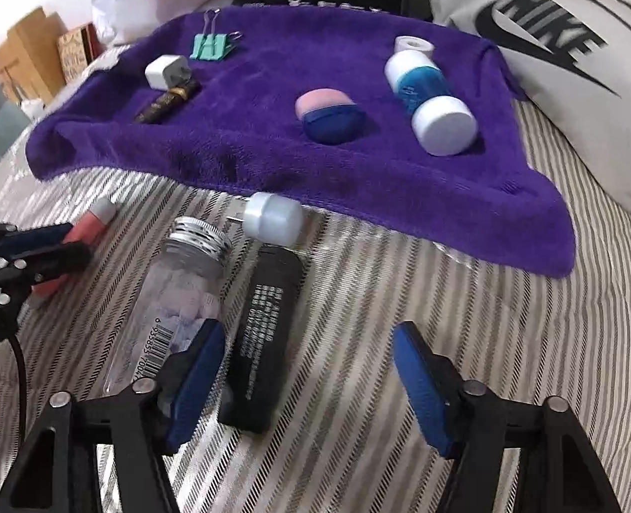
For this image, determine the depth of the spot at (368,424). ~10.9 cm
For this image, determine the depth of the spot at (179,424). ~6.6 cm
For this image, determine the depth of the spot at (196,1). ~26.4 cm
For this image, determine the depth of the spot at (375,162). ~12.1 cm
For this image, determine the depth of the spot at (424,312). ~13.0 cm
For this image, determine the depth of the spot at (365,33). ~22.4 cm
